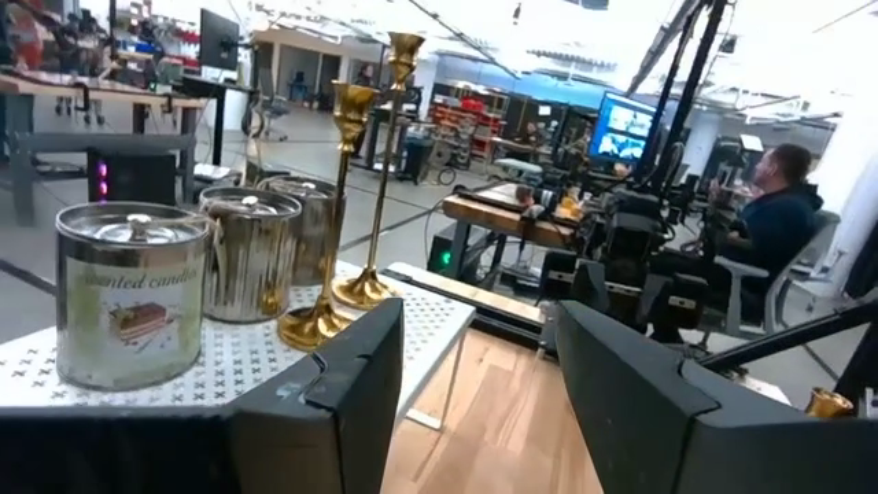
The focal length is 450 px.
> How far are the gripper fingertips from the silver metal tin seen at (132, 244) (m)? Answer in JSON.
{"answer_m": 0.220}
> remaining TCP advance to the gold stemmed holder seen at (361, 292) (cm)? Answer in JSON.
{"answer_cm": 28.7}
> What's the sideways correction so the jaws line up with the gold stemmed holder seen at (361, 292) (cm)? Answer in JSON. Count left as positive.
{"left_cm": 8.8}
